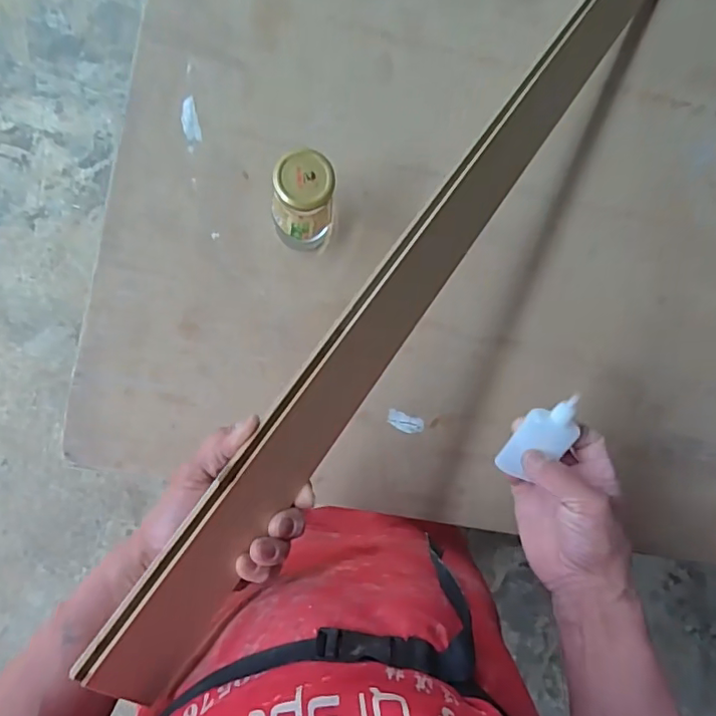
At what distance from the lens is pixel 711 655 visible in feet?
4.795

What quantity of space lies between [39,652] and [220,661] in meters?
0.117

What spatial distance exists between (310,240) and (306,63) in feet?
0.776

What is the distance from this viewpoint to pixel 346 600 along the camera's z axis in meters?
0.396

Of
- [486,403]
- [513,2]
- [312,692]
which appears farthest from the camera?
[513,2]

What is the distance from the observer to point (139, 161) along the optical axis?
67.5 centimetres

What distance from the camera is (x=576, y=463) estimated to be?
50.3cm

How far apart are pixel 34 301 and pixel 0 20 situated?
0.752 metres

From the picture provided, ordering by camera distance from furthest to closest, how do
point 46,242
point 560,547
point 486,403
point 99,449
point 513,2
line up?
point 46,242 → point 513,2 → point 486,403 → point 99,449 → point 560,547

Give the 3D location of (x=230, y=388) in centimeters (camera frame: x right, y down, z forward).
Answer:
(-14.6, 3.8, 64.2)

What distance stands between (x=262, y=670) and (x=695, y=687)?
162.4cm

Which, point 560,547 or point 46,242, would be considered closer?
point 560,547

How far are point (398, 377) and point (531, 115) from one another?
29.6cm

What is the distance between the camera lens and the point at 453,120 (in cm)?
72.7

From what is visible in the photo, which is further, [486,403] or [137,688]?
[486,403]

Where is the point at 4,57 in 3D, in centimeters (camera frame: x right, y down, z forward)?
(-92.2, -76.6, 156.2)

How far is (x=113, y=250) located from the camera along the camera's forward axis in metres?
0.652

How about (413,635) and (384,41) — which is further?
(384,41)

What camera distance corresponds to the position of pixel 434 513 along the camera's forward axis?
0.657m

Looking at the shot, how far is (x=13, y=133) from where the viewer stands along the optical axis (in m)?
1.531

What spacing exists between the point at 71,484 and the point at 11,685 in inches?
44.45

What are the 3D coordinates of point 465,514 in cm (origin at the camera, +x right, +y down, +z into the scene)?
(12.7, 18.9, 65.8)

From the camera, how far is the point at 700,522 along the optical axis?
2.286 feet
